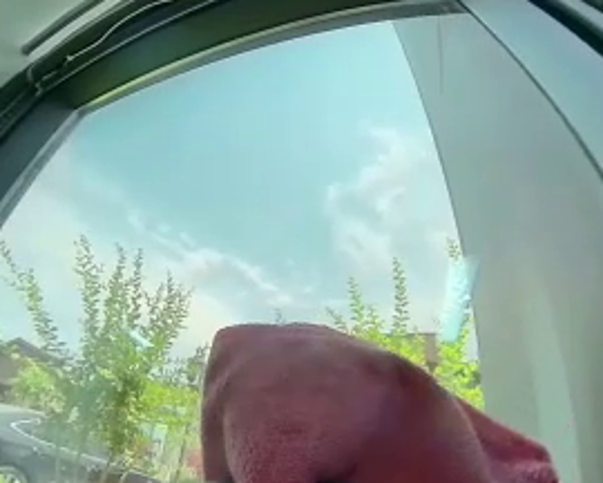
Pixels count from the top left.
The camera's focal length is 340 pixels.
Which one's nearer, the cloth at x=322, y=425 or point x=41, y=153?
the cloth at x=322, y=425
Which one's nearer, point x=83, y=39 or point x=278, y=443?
point x=278, y=443
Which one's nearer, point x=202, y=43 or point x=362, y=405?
point x=362, y=405
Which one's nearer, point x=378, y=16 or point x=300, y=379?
point x=300, y=379
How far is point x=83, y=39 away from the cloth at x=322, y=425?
640 millimeters
